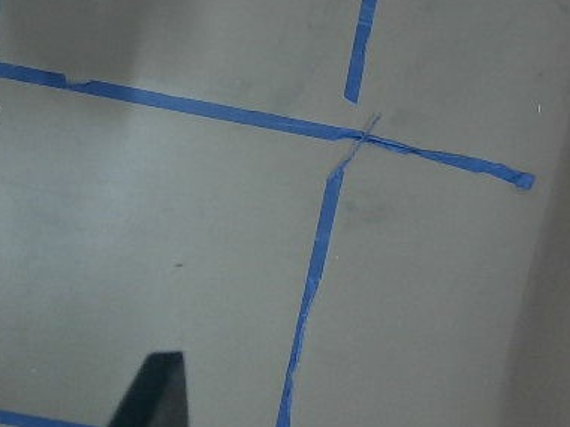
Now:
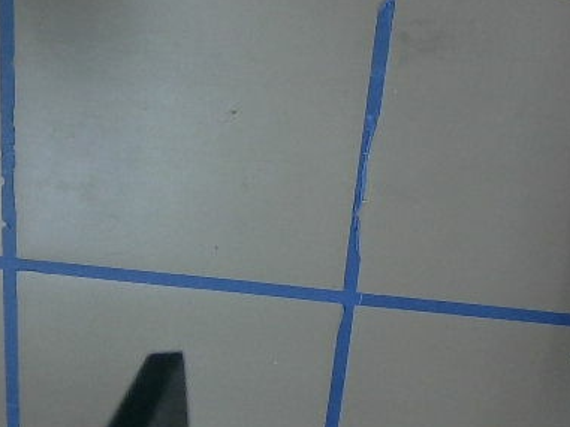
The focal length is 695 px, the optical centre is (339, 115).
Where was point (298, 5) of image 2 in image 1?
[252, 168]
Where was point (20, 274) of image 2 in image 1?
out of view
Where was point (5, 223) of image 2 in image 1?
out of view
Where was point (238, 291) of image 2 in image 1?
out of view
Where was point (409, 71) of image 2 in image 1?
[352, 238]
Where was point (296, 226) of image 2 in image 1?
[229, 385]
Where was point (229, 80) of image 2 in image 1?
[178, 233]
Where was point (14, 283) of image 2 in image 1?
out of view
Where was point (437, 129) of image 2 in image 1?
[375, 297]
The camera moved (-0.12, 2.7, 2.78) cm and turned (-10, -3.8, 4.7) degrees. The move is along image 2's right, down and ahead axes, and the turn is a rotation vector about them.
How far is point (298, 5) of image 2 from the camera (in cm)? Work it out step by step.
Match in image 1: (252, 168)
Lens distortion: small
With the camera's turn undone = (252, 168) rotated by (10, 3.8, -4.7) degrees = (298, 52)
Disparity in y = 52 - 5 = 47 px
Pixels from centre = 52 - 115 = -63 px
Depth = (focal length · move down - pixels from centre · move ahead) / disparity = (695 · 2.7 - (-63) · 2.78) / 47 = (1876.5 - (-175.14)) / 47 = 2051.64 / 47 = 43.7 cm
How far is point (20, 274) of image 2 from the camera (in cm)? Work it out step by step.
Match in image 1: out of view, so can't triangulate
Estimated depth ≈ 49.1 cm
